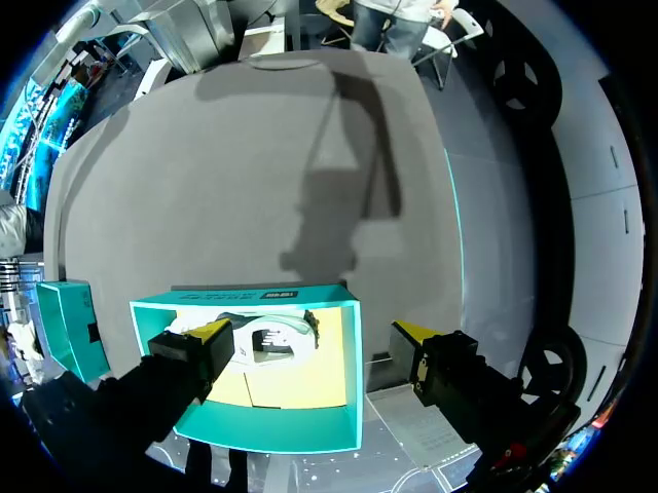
How far does the spot at (473, 330) lie from the point of view of this shot, in m? Return JSON. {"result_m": 1.281}
Let me know the depth of the spot at (233, 168). Give it in m. Return JSON. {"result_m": 0.405}
So how far away from us is the shoe at (269, 344) in this picture, in m? Return JSON. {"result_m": 0.344}
Need depth of the spot at (248, 172) from the camera. Give it in m. Return JSON. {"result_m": 0.406}
